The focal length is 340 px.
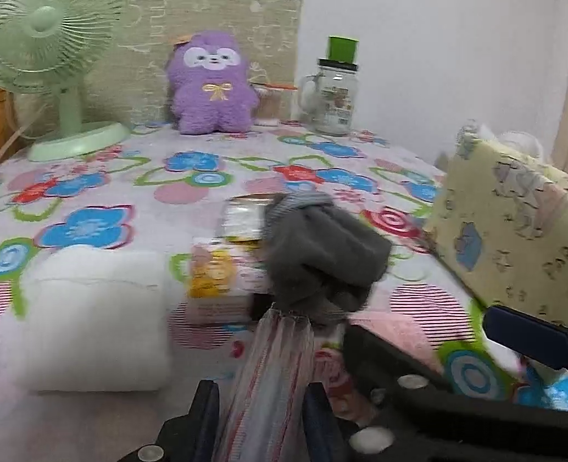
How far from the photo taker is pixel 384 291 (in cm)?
20.3

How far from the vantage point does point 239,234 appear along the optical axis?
183 millimetres

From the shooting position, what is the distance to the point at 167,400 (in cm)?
11.9

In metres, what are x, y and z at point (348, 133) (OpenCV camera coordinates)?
(0.122, -0.187, 0.617)

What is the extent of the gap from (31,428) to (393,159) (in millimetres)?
541

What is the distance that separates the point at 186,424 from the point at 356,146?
529mm

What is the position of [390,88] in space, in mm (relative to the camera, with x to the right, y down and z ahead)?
(258, -355, 745)

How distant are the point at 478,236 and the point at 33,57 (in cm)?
50.4

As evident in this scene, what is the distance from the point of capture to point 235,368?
0.456 feet

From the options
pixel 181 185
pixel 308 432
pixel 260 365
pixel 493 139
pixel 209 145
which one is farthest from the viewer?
pixel 493 139

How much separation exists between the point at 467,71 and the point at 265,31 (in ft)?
1.861

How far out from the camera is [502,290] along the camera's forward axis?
0.182 meters

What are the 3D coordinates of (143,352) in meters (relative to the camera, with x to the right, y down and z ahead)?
(-0.056, 0.047, 0.120)

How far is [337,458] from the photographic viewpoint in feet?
0.218

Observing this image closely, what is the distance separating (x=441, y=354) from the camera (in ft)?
0.528

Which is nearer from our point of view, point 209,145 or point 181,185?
point 181,185

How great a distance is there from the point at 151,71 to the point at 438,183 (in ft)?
1.739

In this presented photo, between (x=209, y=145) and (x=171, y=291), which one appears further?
(x=209, y=145)

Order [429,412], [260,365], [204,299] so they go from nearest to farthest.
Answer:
[429,412]
[260,365]
[204,299]

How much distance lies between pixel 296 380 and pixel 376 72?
0.770 meters

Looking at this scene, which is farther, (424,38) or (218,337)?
(424,38)

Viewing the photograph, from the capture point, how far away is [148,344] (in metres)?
0.123

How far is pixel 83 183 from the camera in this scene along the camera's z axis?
0.320 metres
